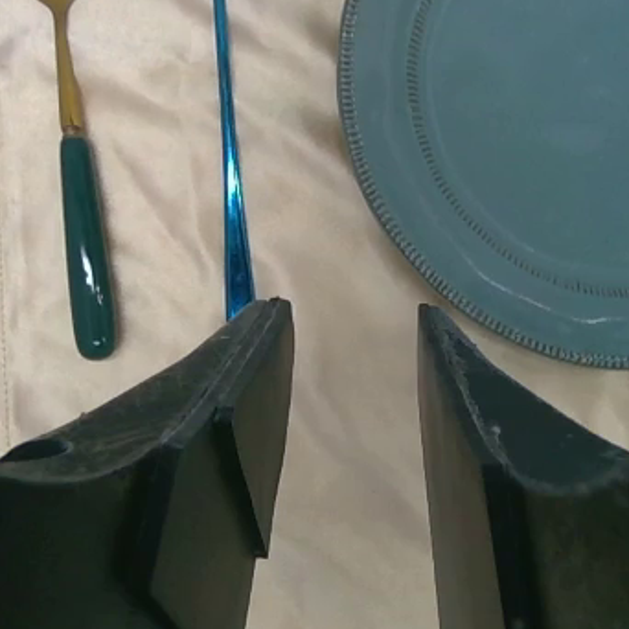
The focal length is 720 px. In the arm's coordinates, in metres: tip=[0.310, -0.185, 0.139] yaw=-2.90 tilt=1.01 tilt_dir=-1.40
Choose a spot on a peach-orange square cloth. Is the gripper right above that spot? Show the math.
Peach-orange square cloth: pixel (297, 63)
Where the gripper would land: (329, 315)
Error right in the image: about -0.014 m
Error up in the image: about 0.096 m
Image right, in the arm's axes = (cos(yaw), sin(yaw)) = (cos(-2.90), sin(-2.90)) = (-0.971, -0.239)
Image up, in the arm's axes = (-sin(yaw), cos(yaw)) = (0.239, -0.971)
Move = error right * image right + error up * image up = -0.014 * (-0.971, -0.239) + 0.096 * (0.239, -0.971) = (0.037, -0.090) m
Goal = tip + move = (0.310, -0.185) + (0.037, -0.090) = (0.347, -0.275) m
Distance to move = sqrt(0.037^2 + (-0.090)^2) = 0.097 m
Lined up (within 0.02 m)? 0.097 >= 0.02, so no
